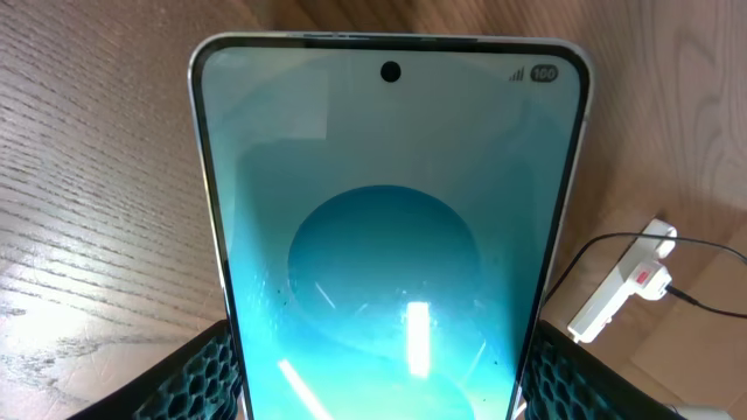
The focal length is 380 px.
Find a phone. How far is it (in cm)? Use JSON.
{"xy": [390, 140], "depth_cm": 7.1}
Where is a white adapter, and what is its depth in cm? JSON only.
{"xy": [639, 275], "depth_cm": 51.2}
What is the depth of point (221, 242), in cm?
8.1
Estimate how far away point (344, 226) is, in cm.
7.8
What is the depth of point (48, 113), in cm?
15.6
